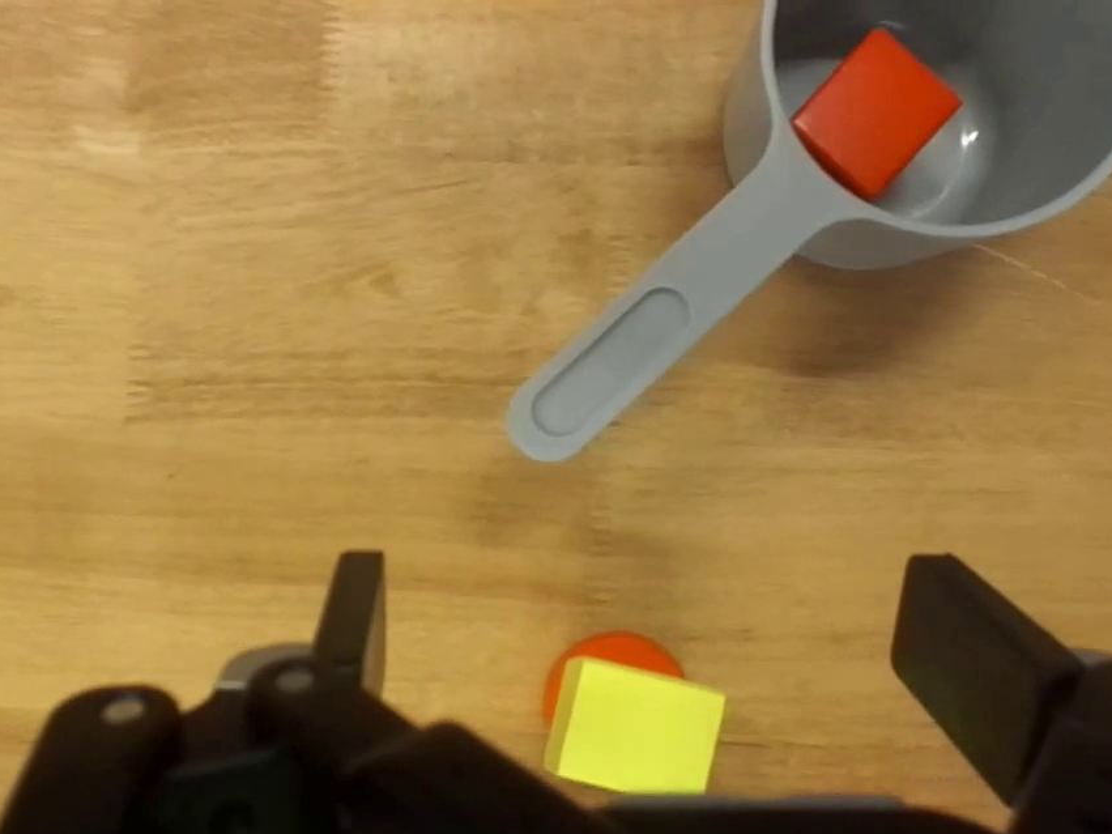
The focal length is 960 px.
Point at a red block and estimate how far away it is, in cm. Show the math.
Location: (876, 116)
Opposite edges: (830, 76), (915, 154)
Apparent size = sqrt((915 - 830)^2 + (154 - 76)^2) = 115 px
True size: about 2.7 cm
Distance = focal length * true size / apparent size = 960 * 2.7 / 115 = 22.5 cm
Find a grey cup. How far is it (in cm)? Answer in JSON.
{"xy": [1057, 116], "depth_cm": 23.0}
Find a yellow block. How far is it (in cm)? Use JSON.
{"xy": [639, 724], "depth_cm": 22.0}
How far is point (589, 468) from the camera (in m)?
0.261
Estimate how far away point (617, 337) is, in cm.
20.7
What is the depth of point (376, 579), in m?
0.144
